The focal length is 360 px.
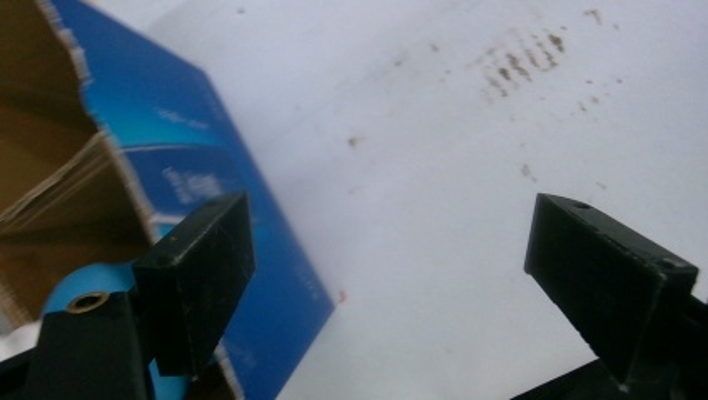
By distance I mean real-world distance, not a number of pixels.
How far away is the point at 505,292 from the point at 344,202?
0.153 metres

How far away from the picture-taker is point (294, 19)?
1.030 feet

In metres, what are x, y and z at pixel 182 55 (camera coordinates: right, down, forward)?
(-0.157, -0.133, 0.330)

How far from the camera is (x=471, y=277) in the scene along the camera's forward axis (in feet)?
0.993

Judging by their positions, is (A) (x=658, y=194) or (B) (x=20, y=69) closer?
(B) (x=20, y=69)

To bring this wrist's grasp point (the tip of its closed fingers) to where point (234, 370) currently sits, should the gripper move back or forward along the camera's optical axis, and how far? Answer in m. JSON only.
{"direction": "forward", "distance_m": 0.054}

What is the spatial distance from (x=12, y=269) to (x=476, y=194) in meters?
0.304

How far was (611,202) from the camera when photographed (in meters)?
0.284

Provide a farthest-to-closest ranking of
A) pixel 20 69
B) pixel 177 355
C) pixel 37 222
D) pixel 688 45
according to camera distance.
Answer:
pixel 688 45 > pixel 20 69 > pixel 37 222 > pixel 177 355

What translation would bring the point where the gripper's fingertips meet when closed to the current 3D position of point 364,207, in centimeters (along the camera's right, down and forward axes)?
(-0.1, -0.1, 19.9)

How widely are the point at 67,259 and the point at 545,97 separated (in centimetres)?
35.4

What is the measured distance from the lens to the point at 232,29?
1.058ft

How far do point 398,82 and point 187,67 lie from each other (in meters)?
0.174

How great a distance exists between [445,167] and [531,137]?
72mm

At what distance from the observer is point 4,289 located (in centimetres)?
18.2

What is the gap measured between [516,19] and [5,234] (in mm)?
368

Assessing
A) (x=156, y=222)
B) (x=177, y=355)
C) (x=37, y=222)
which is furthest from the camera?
(x=37, y=222)

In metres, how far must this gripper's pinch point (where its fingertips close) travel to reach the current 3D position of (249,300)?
0.127

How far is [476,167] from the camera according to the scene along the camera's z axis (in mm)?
298

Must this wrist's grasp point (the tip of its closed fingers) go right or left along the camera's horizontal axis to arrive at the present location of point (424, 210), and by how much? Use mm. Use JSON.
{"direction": "right", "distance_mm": 50}

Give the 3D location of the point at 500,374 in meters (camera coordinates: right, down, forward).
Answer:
(0.123, 0.147, 0.303)

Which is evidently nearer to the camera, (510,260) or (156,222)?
(156,222)

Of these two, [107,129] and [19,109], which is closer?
[107,129]

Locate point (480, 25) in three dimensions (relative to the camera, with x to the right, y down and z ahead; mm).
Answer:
(102, -142, 292)

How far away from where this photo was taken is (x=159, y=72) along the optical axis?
0.244 metres

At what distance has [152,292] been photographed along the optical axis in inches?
2.64

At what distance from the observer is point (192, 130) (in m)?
0.247
